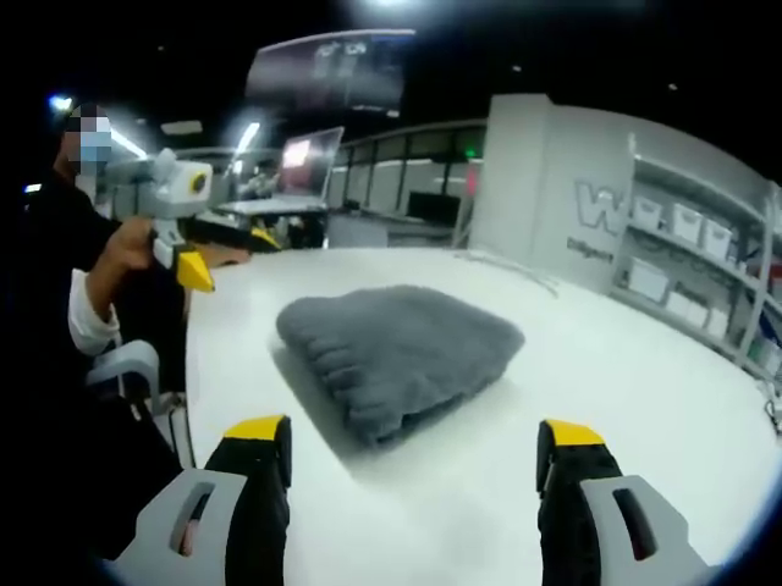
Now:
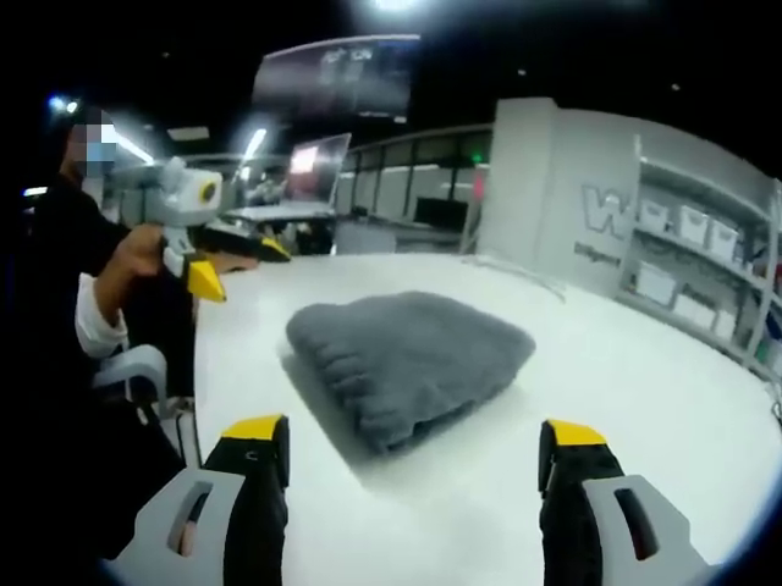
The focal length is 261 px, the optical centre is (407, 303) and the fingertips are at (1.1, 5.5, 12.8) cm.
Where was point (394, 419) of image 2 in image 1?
[382, 411]
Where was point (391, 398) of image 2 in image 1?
[379, 390]
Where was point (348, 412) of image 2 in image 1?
[339, 404]
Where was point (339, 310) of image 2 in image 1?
[330, 303]
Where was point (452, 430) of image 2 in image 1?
[442, 422]
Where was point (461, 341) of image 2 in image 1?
[451, 334]
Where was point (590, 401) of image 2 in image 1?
[582, 395]
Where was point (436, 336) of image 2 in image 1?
[427, 329]
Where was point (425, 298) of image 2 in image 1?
[416, 292]
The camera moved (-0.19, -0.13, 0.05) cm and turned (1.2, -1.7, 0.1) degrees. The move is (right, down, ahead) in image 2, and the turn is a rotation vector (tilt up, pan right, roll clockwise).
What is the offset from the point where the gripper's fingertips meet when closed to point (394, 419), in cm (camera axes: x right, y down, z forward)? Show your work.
In image 1: (382, 411)
Lens distortion: small
With the camera's turn undone = (382, 411) rotated by (-1.2, 1.7, -0.1) degrees = (390, 417)
Shift in x = 390 - 394 = -4 px, too small to triangulate
Estimated depth: about 13.9 cm
Right of the camera: about -0.7 cm
Down from the camera: about 6.6 cm
From the fingertips = (right, down, depth) - fingertips = (-0.7, 6.6, 13.9) - (1.1, 5.5, 12.8) = (-1.8, 1.1, 1.1) cm
Between the fingers? maybe
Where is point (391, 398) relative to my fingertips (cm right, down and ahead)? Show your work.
In image 1: (379, 390)
Lens distortion: small
With the camera's turn undone = (379, 390) rotated by (-1.2, 1.7, -0.1) degrees = (387, 396)
Shift in x = 387 - 391 = -4 px, too small to triangulate
Estimated depth: about 14.8 cm
Right of the camera: about -0.9 cm
Down from the camera: about 5.6 cm
From the fingertips = (right, down, depth) - fingertips = (-0.9, 5.6, 14.8) - (1.1, 5.5, 12.8) = (-2.0, 0.1, 2.0) cm
Between the fingers? no
